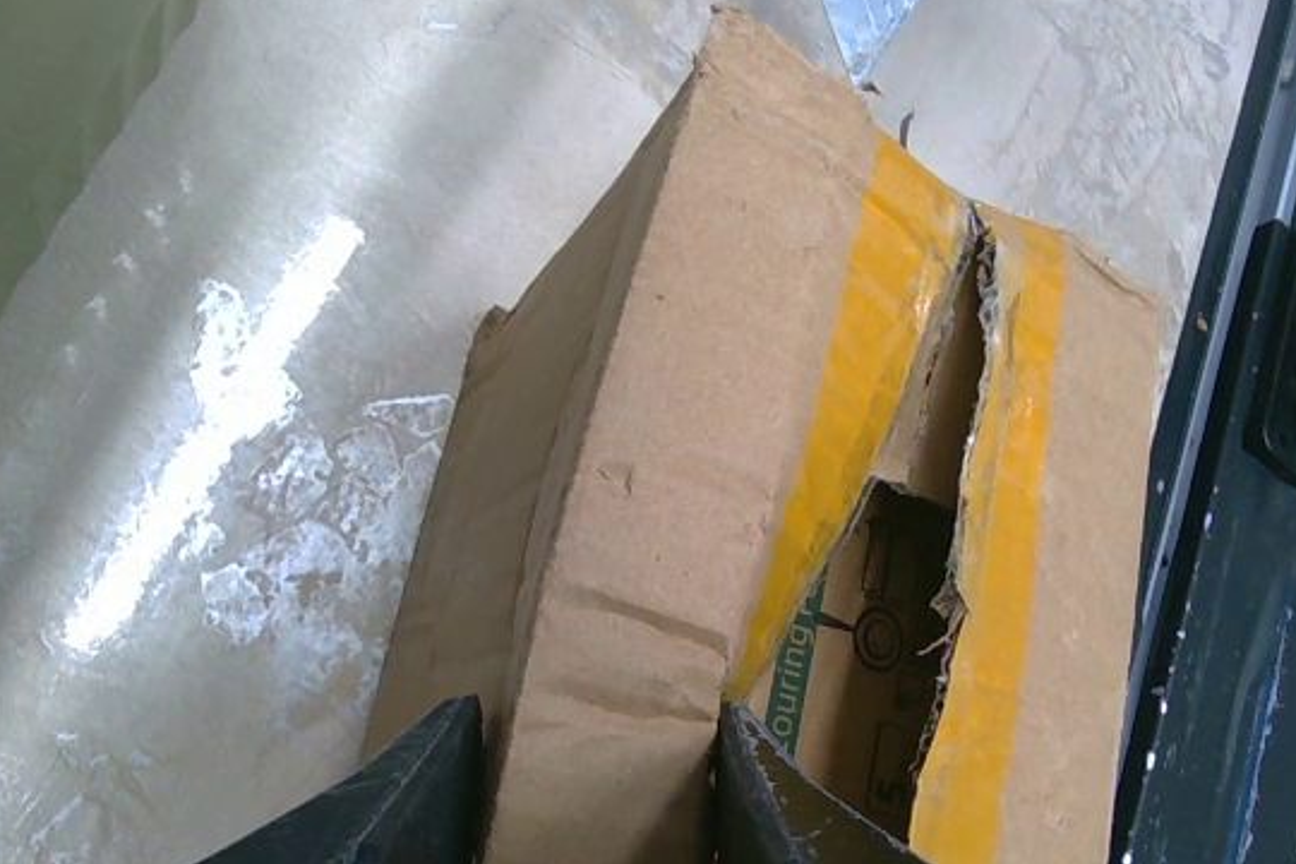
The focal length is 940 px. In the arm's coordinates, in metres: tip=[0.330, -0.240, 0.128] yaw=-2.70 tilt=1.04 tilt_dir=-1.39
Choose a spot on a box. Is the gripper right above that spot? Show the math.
Box: at (632, 538)
Going straight down, the gripper lands at: (595, 723)
Error right in the image ≈ -0.003 m
Error up in the image ≈ 0.026 m
Image right, in the arm's axes = (cos(yaw), sin(yaw)) = (cos(-2.70), sin(-2.70)) = (-0.904, -0.427)
Image up, in the arm's axes = (-sin(yaw), cos(yaw)) = (0.427, -0.904)
Move = error right * image right + error up * image up = -0.003 * (-0.904, -0.427) + 0.026 * (0.427, -0.904) = (0.014, -0.022) m
Goal = tip + move = (0.330, -0.240) + (0.014, -0.022) = (0.344, -0.262) m
Distance to move = sqrt(0.014^2 + (-0.022)^2) = 0.026 m
Lined up (within 0.02 m)? 0.026 >= 0.02, so no
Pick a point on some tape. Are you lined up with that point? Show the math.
Tape: at (872, 322)
Going straight down, the gripper lands at: (595, 723)
Error right in the image ≈ 0.043 m
Error up in the image ≈ 0.068 m
Image right, in the arm's axes = (cos(yaw), sin(yaw)) = (cos(-2.70), sin(-2.70)) = (-0.904, -0.427)
Image up, in the arm's axes = (-sin(yaw), cos(yaw)) = (0.427, -0.904)
Move = error right * image right + error up * image up = 0.043 * (-0.904, -0.427) + 0.068 * (0.427, -0.904) = (-0.010, -0.080) m
Goal = tip + move = (0.330, -0.240) + (-0.010, -0.080) = (0.320, -0.320) m
Distance to move = sqrt((-0.010)^2 + (-0.080)^2) = 0.081 m
Lined up (within 0.02 m)? 0.081 >= 0.02, so no
